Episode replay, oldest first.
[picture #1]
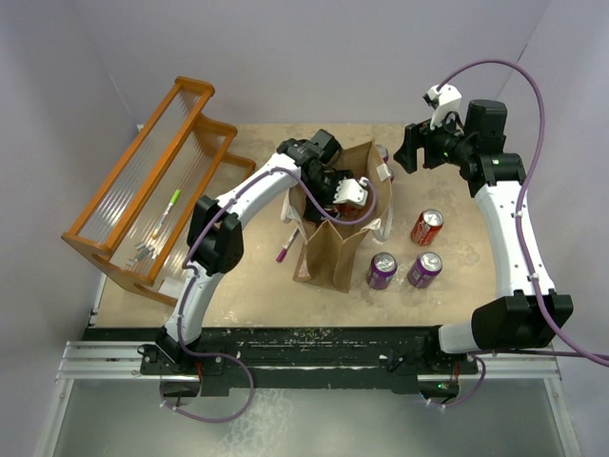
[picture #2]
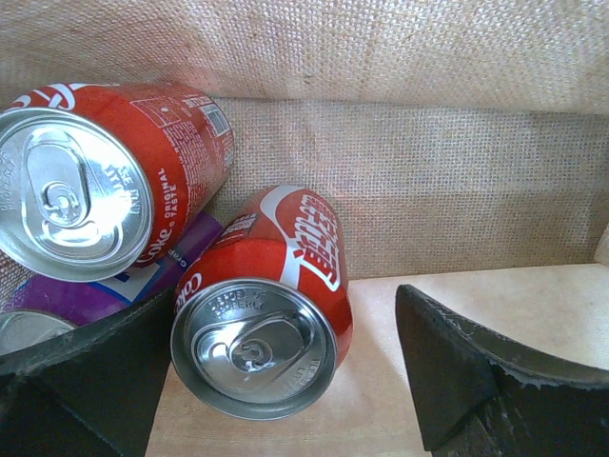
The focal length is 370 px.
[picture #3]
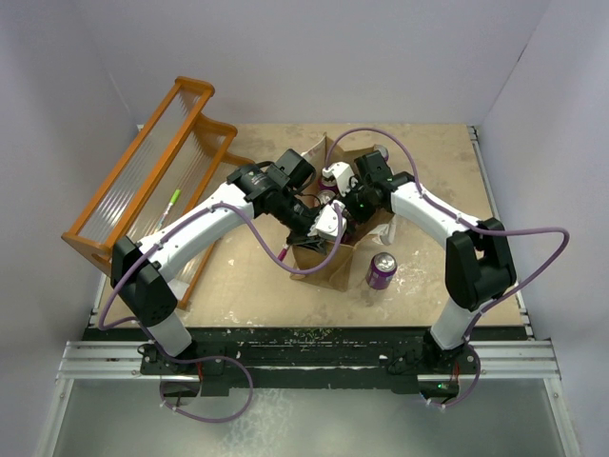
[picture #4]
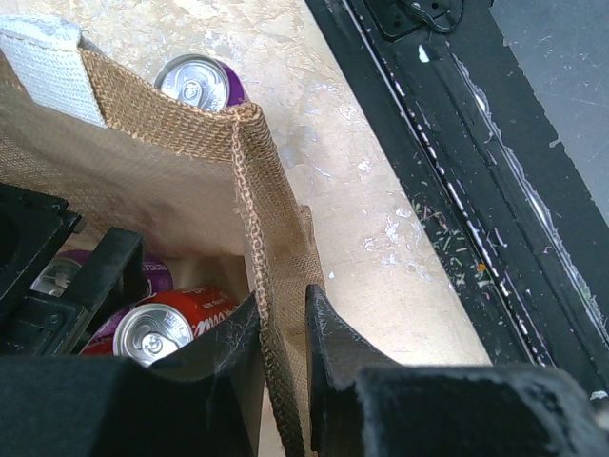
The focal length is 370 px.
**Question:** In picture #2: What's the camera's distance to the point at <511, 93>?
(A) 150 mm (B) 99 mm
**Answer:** A

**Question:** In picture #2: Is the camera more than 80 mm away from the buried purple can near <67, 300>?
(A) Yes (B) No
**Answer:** A

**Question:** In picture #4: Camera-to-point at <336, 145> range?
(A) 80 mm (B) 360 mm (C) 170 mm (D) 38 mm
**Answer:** B

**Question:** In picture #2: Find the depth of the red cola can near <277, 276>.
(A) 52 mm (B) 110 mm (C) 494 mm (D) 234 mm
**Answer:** B

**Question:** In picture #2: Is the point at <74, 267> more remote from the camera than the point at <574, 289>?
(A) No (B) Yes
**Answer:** A

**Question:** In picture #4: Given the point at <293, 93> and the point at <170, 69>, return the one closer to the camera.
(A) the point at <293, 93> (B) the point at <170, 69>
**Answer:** B

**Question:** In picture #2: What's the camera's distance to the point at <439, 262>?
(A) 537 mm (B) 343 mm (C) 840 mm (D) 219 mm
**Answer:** D

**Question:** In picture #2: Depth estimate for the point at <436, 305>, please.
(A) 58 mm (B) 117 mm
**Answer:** B

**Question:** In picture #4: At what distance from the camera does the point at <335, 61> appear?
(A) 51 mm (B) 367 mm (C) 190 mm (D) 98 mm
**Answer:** B

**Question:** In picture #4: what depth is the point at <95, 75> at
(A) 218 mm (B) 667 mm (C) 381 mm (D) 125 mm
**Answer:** D

